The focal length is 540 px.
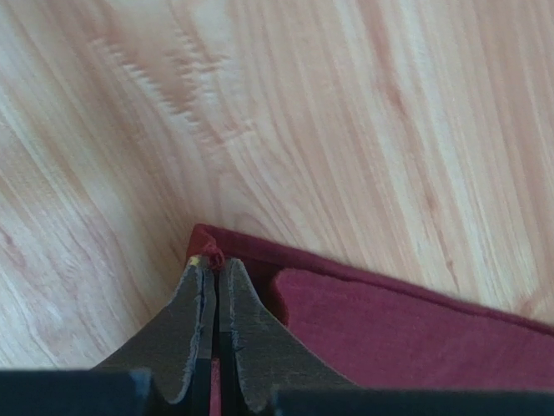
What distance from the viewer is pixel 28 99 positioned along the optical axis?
0.173m

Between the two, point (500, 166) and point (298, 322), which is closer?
point (298, 322)

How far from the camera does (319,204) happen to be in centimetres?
23.5

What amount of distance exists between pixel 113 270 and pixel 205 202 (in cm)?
4.4

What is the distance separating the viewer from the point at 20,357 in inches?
7.69

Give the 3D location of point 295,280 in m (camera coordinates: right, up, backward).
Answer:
(0.007, -0.031, -0.236)

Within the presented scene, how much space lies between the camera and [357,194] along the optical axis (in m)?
0.243

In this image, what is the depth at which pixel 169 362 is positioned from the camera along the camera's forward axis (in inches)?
3.09

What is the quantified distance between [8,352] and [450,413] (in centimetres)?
19.8

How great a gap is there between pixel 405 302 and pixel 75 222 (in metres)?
0.161

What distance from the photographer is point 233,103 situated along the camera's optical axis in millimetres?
205

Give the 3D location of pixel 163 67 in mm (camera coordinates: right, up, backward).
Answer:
(-41, 50, -190)

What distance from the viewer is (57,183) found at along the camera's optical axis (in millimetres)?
184

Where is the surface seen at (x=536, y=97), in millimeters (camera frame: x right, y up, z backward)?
(124, 54, -274)

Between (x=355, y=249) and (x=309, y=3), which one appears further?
(x=355, y=249)

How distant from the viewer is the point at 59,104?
0.177m

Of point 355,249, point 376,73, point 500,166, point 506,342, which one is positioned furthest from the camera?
point 506,342

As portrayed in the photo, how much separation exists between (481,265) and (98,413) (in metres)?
0.284

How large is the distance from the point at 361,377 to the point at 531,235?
0.390ft

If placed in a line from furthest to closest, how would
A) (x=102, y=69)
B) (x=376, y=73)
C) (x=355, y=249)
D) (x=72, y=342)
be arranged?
(x=355, y=249), (x=376, y=73), (x=72, y=342), (x=102, y=69)

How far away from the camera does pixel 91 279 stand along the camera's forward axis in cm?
19.9

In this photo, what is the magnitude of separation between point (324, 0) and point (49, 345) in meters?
0.169

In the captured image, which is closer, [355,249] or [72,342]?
[72,342]
